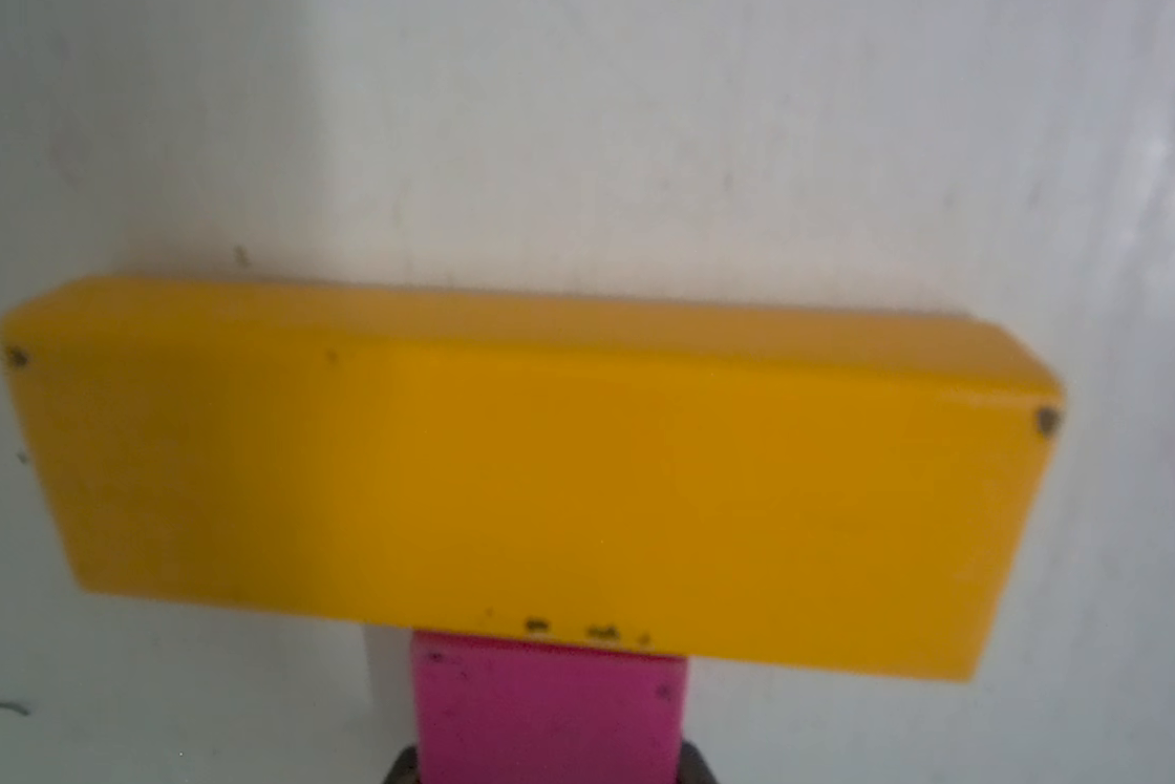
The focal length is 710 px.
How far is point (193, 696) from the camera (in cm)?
10.3
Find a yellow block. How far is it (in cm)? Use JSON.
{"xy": [722, 481], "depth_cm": 6.0}
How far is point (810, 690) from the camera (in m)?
0.088
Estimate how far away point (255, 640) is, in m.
0.097
